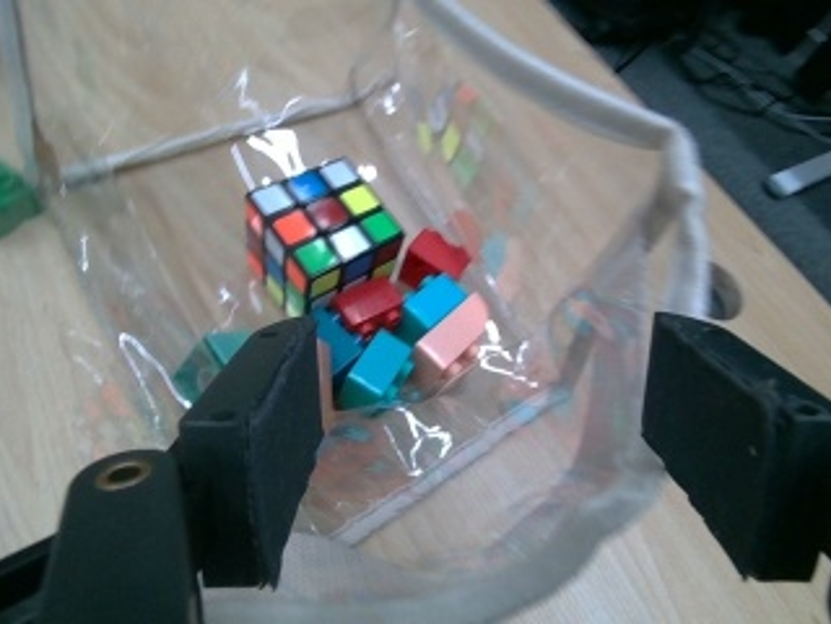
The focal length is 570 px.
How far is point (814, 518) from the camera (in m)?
0.07
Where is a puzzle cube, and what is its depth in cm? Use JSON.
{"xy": [323, 232], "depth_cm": 26.4}
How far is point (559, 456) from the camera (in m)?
0.30
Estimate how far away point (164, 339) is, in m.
0.28
